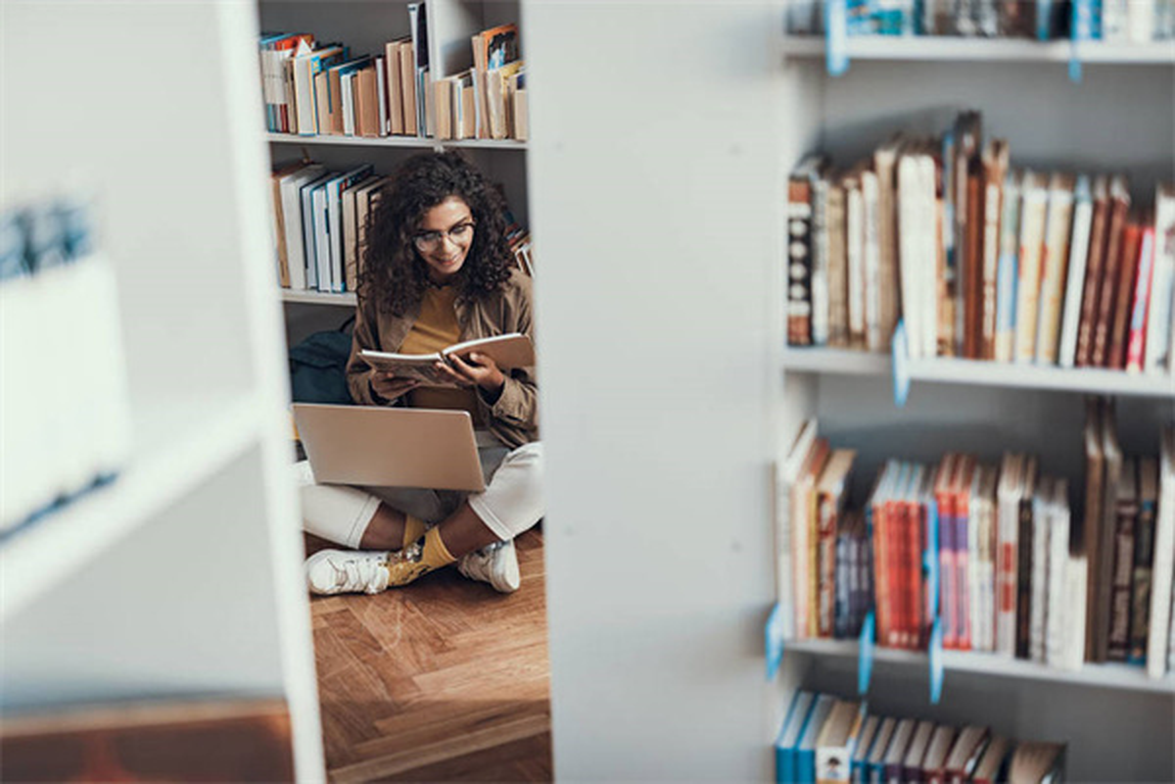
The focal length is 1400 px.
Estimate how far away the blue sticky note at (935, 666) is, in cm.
195.8
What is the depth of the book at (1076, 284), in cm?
179.2
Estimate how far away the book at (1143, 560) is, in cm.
187.9
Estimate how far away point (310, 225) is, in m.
3.828
